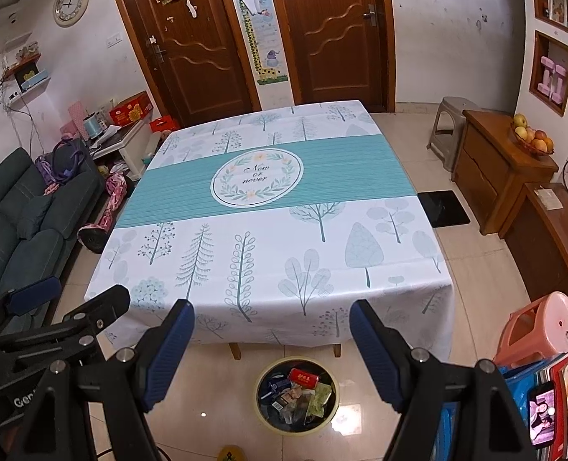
In this image, the depth of the spot at (446, 230) is roughly 1.1 metres.
In this image, the depth of the spot at (277, 21) is roughly 1.5 metres.
In this image, the depth of the spot at (273, 19) is roughly 1.5 metres.
In this image, the depth of the spot at (84, 183) is roughly 1.5 metres.
In this image, the depth of the spot at (184, 66) is roughly 1.9 metres.
In this image, the depth of the spot at (280, 100) is roughly 2.0 metres.
The depth of the spot at (300, 45) is 1.8 metres.
